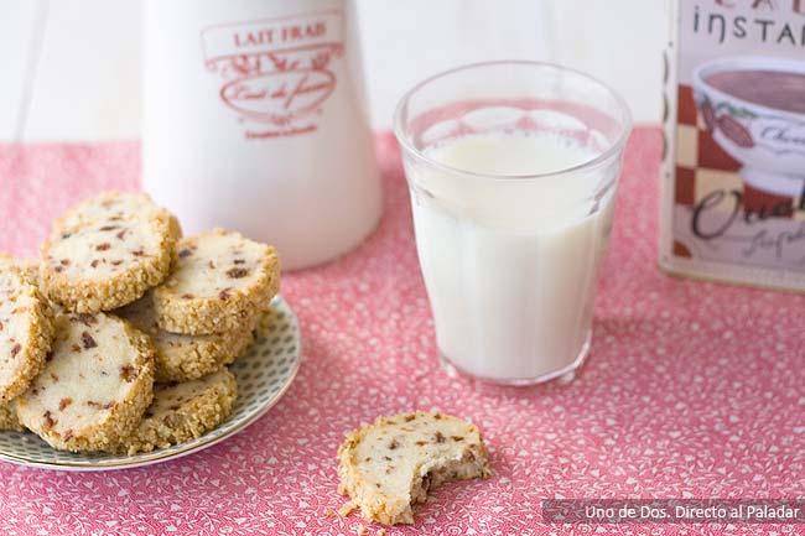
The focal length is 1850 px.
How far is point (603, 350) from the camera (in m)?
0.63
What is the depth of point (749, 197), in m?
0.64
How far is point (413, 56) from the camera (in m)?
0.83
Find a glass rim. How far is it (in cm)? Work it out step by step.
Position in the image: (519, 176)
Endpoints: (393, 121), (630, 124)
Size in pixels = √((630 − 393)² + (124 − 121)²) = 237 px
Real size ≈ 7.6 cm
Distance = focal length × real size / size in pixels = 1850 × 7.6 / 237 = 59.3 cm
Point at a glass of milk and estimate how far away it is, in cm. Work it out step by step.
Position in the image: (513, 212)
Endpoints: (510, 61), (513, 383)
Size in pixels = √((513 − 510)² + (383 − 61)²) = 322 px
Real size ≈ 10.5 cm
Distance = focal length × real size / size in pixels = 1850 × 10.5 / 322 = 60.3 cm
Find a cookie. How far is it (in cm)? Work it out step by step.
Position in the image: (406, 462)
Endpoints: (338, 485), (481, 437)
Size in pixels = √((481 − 338)² + (485 − 437)²) = 151 px
Real size ≈ 4.6 cm
Distance = focal length × real size / size in pixels = 1850 × 4.6 / 151 = 56.4 cm
